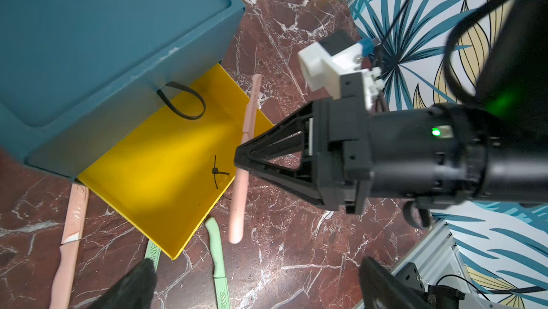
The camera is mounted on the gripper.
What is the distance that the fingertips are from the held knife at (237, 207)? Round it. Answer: 3 in
